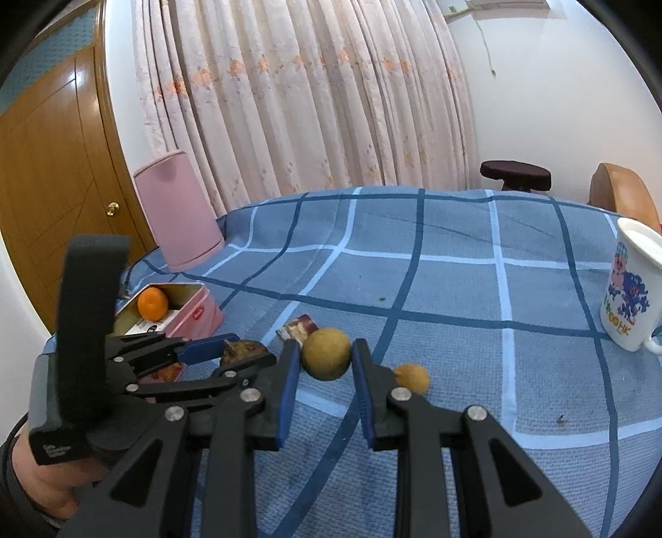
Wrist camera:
How much distance separates the camera from the surface at [215, 252]? -> 47.6 cm.
In terms of depth, which comes first from the camera: the surface at [396, 361] or the surface at [381, 118]? -> The surface at [396, 361].
Can you tell how far the surface at [499, 145] is from the camera? -> 164.6 cm.
